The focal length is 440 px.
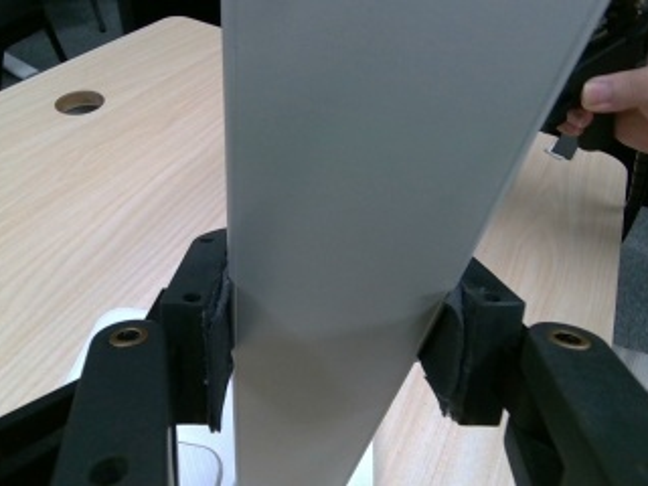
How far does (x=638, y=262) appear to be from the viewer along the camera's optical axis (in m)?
1.324

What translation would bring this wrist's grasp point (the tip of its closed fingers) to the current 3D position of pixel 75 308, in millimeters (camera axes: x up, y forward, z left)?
(-36, 163, 164)

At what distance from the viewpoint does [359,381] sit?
0.099m

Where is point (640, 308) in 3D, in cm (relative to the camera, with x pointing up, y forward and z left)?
(-17.1, 121.0, -81.7)

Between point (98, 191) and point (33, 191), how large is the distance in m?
0.053

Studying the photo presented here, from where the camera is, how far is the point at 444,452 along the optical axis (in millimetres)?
248

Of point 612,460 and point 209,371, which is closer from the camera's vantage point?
point 612,460

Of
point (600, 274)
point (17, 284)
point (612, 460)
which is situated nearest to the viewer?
point (612, 460)

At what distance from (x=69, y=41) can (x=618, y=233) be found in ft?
6.629

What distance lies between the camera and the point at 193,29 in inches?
23.01

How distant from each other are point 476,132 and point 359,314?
0.040 meters

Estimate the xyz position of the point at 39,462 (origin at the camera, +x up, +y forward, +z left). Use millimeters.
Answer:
(-31, 58, 40)

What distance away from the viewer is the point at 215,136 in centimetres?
42.3

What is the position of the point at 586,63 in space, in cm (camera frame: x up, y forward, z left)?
(10.5, 27.0, -15.2)

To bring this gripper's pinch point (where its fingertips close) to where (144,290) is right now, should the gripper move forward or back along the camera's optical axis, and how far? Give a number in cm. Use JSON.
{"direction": "forward", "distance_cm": 17.9}

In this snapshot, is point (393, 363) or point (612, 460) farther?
point (393, 363)

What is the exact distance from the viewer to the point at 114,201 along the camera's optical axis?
1.140 ft

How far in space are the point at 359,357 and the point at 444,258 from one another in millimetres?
30

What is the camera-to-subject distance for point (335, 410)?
110mm

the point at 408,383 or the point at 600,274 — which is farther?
the point at 600,274

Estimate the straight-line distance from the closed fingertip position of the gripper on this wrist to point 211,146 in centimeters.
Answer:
33.1

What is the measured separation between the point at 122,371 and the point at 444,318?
58mm

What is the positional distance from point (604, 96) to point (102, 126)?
410 mm

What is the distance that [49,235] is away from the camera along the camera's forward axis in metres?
0.314

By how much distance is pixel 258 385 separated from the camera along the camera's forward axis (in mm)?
101

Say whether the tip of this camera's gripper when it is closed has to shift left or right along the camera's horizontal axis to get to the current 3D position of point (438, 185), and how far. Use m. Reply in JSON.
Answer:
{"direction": "right", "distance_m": 0.018}

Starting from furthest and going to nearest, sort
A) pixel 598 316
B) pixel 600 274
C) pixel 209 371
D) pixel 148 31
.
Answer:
pixel 148 31 > pixel 600 274 > pixel 598 316 > pixel 209 371
